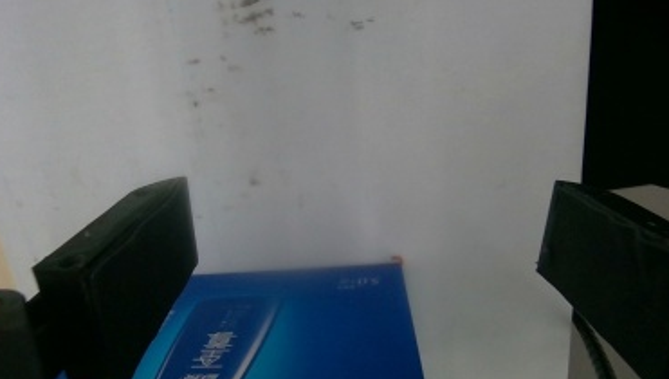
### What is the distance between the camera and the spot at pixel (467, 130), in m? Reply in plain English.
In this image, the depth of the spot at pixel (467, 130) is roughly 0.298 m.

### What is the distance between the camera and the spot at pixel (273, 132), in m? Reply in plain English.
In this image, the depth of the spot at pixel (273, 132) is roughly 0.306 m.

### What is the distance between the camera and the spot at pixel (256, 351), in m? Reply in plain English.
In this image, the depth of the spot at pixel (256, 351) is roughly 0.240 m.

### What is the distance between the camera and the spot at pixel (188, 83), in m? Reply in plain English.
In this image, the depth of the spot at pixel (188, 83) is roughly 0.299 m.

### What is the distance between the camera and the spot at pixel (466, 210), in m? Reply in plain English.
In this image, the depth of the spot at pixel (466, 210) is roughly 0.316 m.

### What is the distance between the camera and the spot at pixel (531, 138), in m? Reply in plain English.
In this image, the depth of the spot at pixel (531, 138) is roughly 0.298 m.

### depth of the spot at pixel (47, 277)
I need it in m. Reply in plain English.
The photo places the spot at pixel (47, 277) at a depth of 0.061 m.

